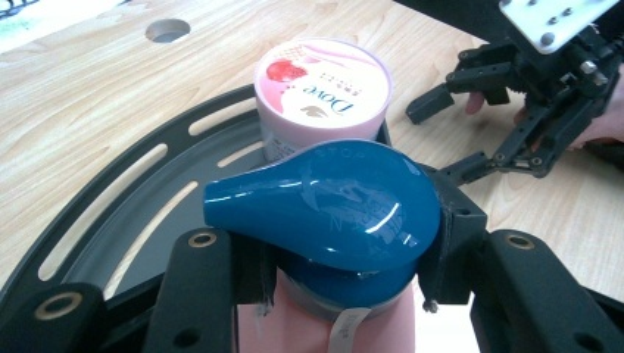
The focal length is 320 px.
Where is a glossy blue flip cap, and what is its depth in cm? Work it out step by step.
Position in the image: (331, 200)
Endpoints: (205, 205), (439, 205)
Span in pixels = 439 - 205 = 234 px
True span: about 5.5 cm
Depth = focal length * true span / span in pixels = 320 * 5.5 / 234 = 7.5 cm
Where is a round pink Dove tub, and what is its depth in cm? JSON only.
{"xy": [321, 91], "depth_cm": 21.4}
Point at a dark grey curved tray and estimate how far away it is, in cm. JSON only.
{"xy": [94, 214], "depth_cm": 22.0}
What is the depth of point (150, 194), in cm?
24.1
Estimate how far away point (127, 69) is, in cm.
32.4
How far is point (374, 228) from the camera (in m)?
0.069
